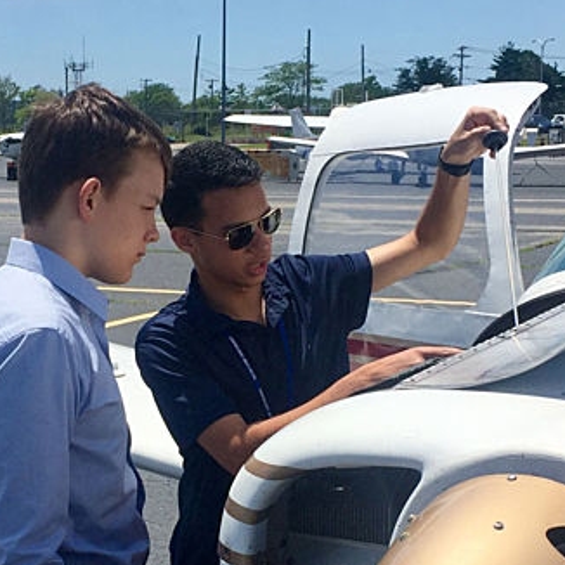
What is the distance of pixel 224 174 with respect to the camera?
264 cm

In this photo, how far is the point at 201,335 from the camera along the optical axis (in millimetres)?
2573

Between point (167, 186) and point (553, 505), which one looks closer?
point (553, 505)

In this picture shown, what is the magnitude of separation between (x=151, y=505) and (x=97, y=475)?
15.2ft

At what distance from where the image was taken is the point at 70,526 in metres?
2.03

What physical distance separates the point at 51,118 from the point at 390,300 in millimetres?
1914

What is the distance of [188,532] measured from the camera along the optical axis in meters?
2.48

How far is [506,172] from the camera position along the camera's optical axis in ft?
10.5

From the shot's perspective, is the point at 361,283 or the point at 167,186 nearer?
the point at 167,186

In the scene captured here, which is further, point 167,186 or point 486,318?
point 486,318

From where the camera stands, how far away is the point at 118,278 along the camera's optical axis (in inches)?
86.2

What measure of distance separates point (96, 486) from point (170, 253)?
18.4 m

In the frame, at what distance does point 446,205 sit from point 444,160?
0.12 metres

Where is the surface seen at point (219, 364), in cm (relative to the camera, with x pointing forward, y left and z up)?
(256, 13, -17)

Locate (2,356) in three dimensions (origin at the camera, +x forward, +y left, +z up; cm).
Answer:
(188, 43, -11)

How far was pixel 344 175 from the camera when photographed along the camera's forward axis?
3779mm

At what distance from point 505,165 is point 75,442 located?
1.59 m

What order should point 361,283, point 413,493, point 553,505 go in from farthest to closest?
point 361,283, point 413,493, point 553,505

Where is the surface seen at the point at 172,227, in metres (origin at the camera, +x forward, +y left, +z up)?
(2.67, 0.24, 0.12)

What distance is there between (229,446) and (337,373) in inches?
22.5

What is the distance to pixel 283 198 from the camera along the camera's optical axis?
34.4m

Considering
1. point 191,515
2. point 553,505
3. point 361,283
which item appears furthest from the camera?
point 361,283

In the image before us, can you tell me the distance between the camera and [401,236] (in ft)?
10.9
